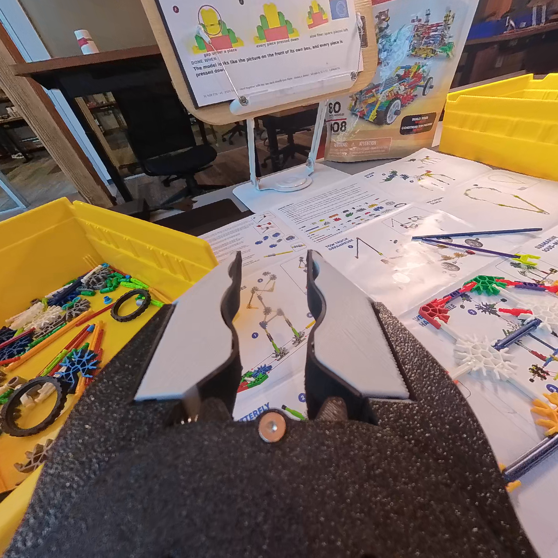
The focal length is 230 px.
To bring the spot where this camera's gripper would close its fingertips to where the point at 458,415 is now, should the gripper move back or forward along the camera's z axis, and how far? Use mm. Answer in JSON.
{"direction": "back", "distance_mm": 94}

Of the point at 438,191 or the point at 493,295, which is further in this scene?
the point at 438,191

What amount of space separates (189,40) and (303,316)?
372 mm

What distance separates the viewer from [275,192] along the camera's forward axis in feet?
1.562

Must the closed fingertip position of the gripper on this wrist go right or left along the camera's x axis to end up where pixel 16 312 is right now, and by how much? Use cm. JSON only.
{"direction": "left", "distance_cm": 33.0}

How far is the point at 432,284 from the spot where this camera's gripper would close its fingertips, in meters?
0.191

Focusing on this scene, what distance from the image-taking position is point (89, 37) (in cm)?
120.8

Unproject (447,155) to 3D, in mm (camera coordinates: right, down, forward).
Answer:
(338, -248, 470)

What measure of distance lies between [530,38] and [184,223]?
12.540 ft

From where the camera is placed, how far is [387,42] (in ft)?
1.394

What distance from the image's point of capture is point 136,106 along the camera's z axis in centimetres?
173.3

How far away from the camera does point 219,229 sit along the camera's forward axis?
0.396 m

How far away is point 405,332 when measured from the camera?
0.082 m

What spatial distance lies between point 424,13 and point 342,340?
60.2 cm

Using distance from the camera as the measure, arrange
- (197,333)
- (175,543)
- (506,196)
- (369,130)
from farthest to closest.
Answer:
(369,130) → (506,196) → (197,333) → (175,543)

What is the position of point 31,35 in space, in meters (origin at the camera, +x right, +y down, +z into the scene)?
(-2.364, -2.322, 2.234)

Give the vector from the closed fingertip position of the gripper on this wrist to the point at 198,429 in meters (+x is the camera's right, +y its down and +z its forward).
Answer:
(-0.018, 0.048, -0.101)

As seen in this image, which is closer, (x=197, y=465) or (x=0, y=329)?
(x=197, y=465)

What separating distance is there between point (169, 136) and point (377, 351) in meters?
2.387

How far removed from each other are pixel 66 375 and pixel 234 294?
0.218 meters

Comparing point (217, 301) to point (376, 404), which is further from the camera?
point (217, 301)

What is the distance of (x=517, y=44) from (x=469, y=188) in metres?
3.435

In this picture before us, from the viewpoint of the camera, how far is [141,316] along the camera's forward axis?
26.7 cm

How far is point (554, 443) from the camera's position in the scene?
0.140m

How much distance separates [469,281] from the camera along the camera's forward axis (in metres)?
0.237

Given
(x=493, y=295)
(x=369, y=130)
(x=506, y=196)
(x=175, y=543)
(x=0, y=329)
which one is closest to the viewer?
(x=175, y=543)

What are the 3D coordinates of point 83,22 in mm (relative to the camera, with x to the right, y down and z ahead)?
(-2003, -2627, 2395)
